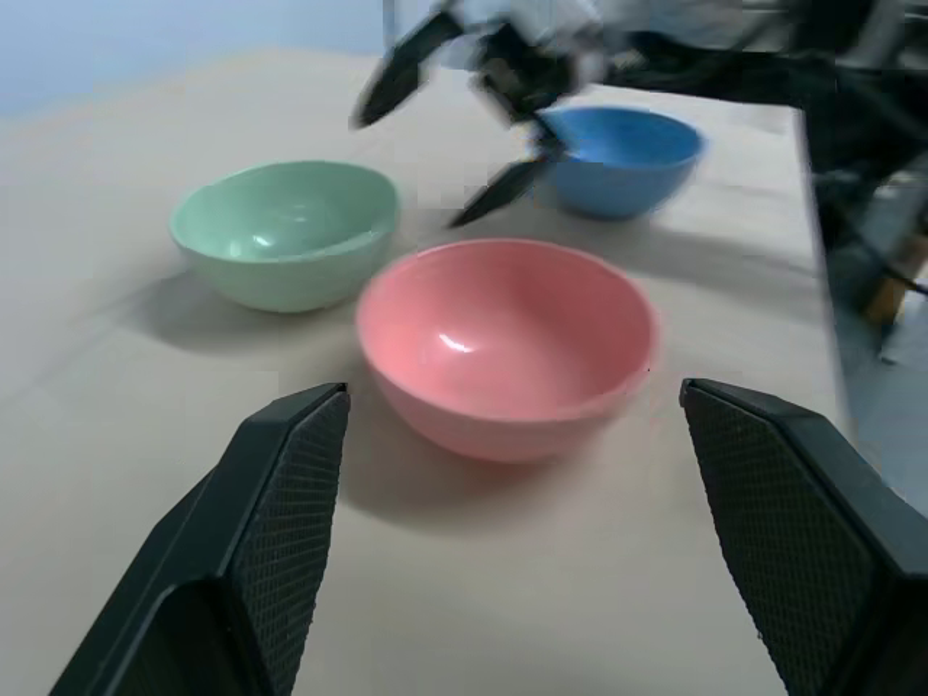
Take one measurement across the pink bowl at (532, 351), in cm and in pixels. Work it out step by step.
Real size ≈ 12.2 cm
Opposite edges: (360, 342), (654, 359)
Size in the image = √((654 − 360)² + (359 − 342)²) = 294 px
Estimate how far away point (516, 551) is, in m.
0.214
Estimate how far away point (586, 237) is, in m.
0.398
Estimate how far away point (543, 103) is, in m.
0.327
